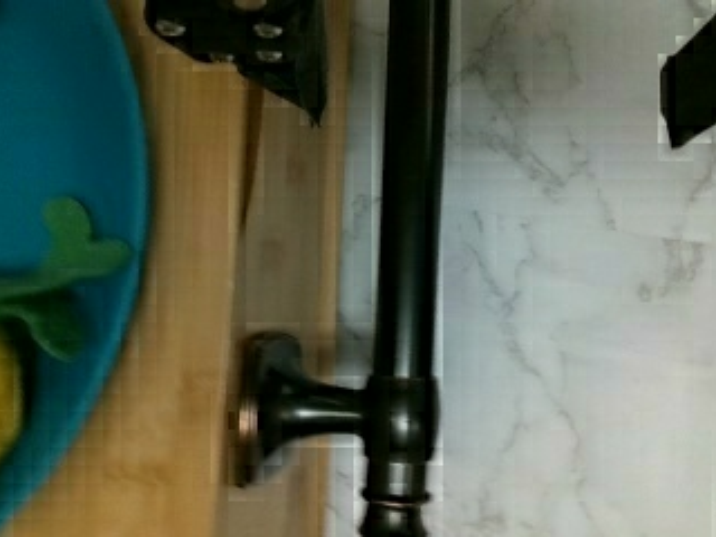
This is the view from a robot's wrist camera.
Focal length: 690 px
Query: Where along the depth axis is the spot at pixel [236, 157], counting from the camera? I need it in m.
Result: About 0.202 meters.
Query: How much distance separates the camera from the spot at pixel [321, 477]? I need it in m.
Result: About 0.319 meters.
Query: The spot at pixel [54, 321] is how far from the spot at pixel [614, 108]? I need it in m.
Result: About 0.244 meters.
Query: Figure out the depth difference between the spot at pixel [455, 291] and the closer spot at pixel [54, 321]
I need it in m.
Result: About 0.137 meters.
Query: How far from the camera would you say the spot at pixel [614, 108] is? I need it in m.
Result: About 0.306 meters.
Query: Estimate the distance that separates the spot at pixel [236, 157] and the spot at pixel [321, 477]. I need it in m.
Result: About 0.175 meters.
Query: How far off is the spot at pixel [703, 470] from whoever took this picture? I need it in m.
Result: About 0.291 meters.
